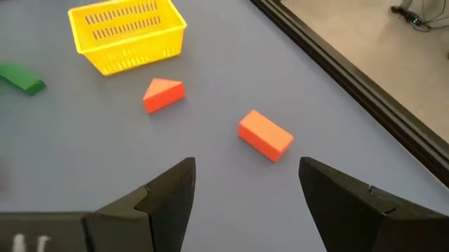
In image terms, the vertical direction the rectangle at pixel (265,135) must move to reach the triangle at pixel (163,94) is up.
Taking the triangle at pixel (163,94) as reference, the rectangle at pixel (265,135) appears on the right side in the photo.
